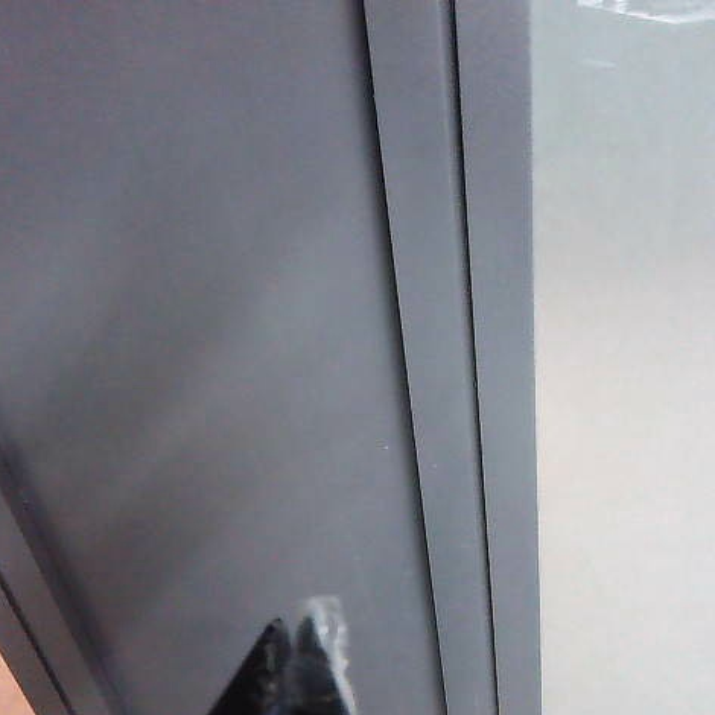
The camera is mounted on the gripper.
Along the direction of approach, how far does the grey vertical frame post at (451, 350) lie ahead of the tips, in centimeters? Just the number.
19.7
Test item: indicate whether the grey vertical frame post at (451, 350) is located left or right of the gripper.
right
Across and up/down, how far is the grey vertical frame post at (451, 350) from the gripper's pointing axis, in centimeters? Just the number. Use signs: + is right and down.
4.4, 7.1
